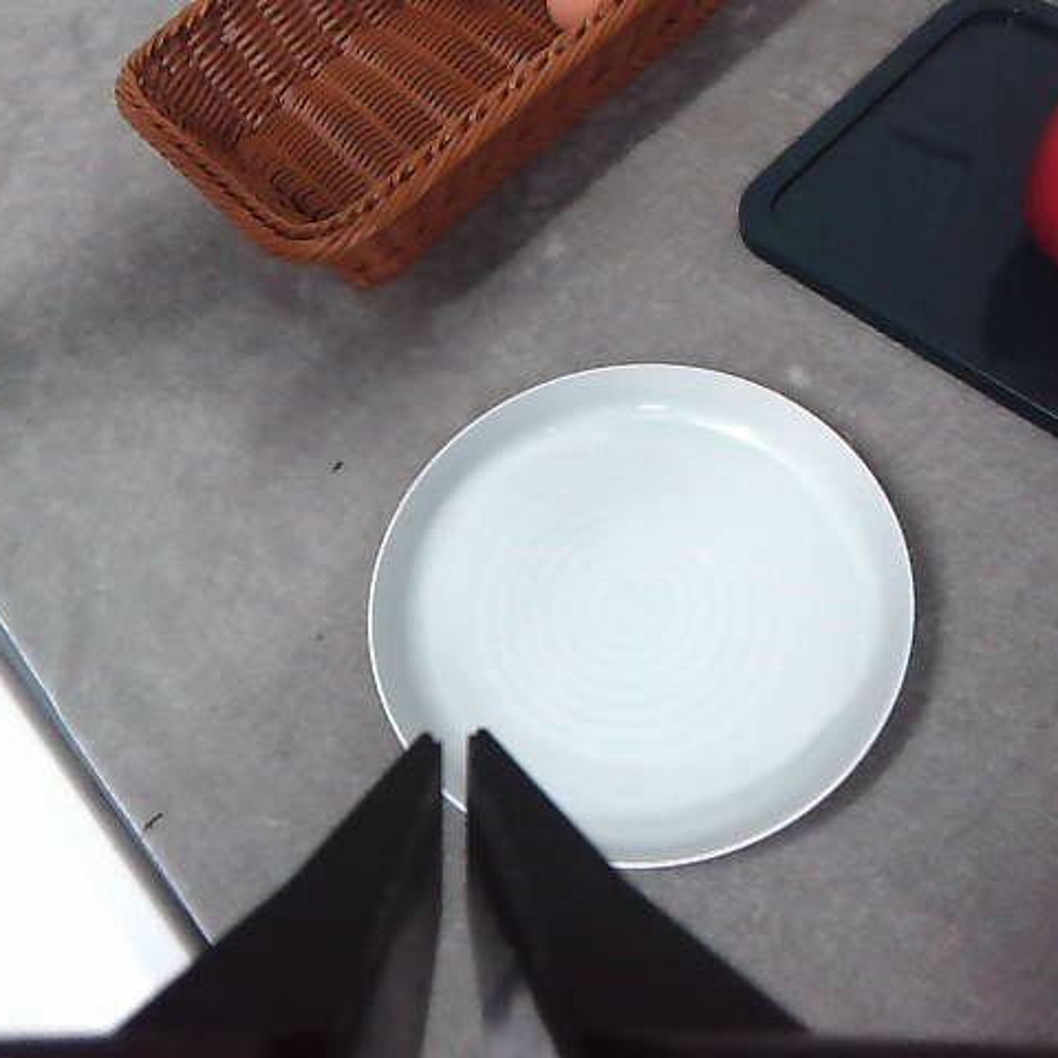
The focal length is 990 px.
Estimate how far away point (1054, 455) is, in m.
0.34
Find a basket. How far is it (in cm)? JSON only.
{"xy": [340, 126], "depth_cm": 50.7}
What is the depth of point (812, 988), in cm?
29.4
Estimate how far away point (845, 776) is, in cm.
31.6
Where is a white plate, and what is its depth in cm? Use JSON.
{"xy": [644, 574], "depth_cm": 36.1}
